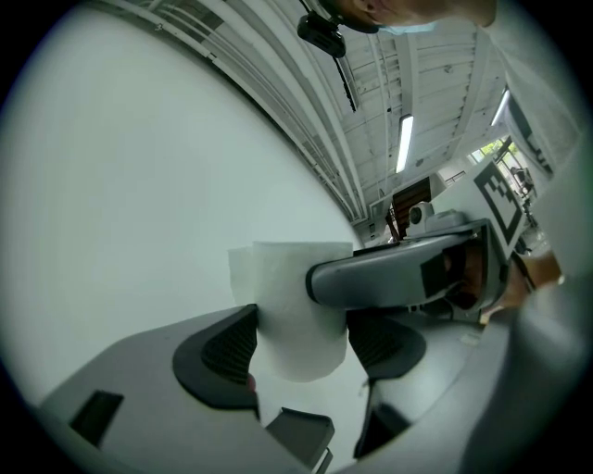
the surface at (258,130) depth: 0.71 meters.
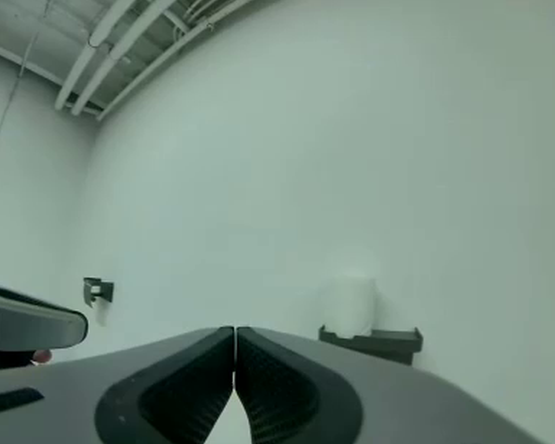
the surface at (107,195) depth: 1.09 meters.
